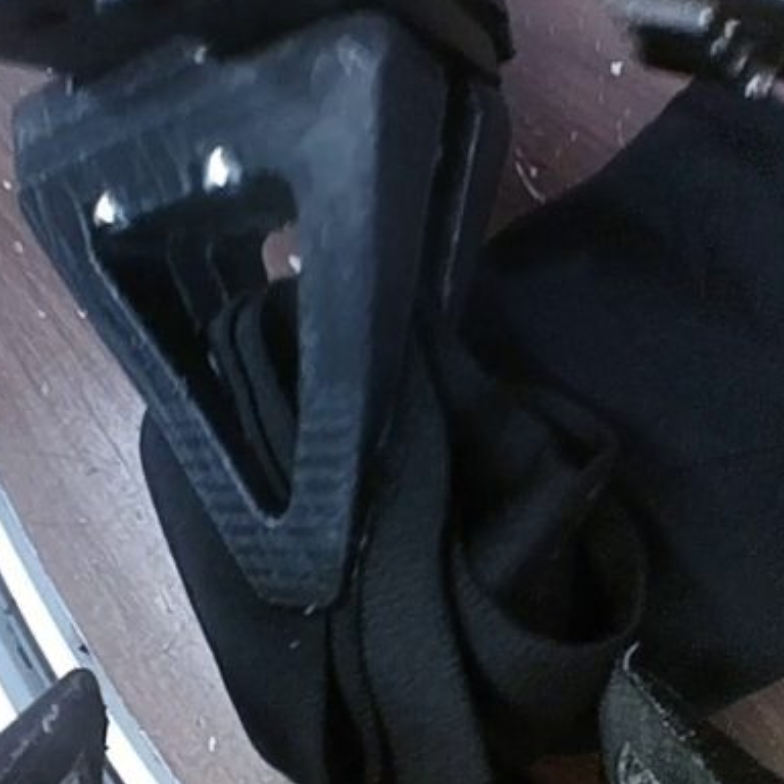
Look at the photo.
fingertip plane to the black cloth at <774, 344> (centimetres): 4.8
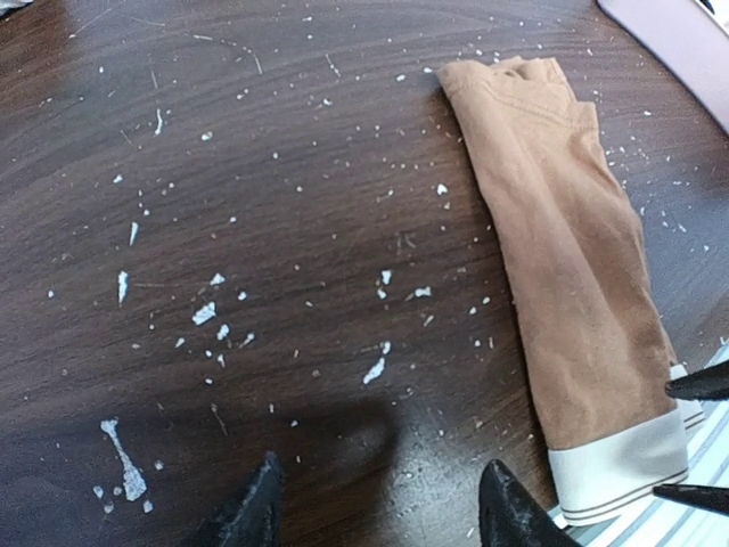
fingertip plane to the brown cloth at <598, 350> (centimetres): 5.3
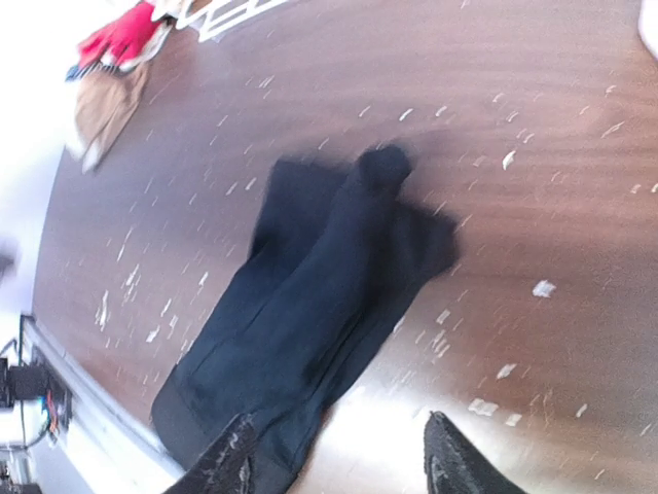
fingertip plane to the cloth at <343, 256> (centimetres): 9.4
